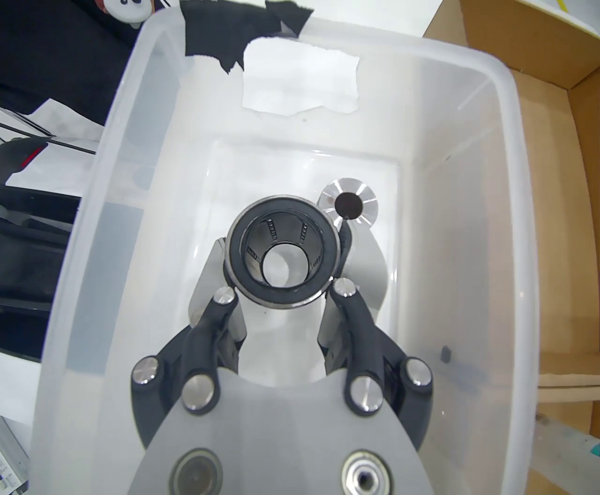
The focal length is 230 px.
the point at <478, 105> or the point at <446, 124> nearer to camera the point at <478, 105>
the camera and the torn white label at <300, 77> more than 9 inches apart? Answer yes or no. no
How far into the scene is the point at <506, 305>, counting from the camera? about 3.6 inches
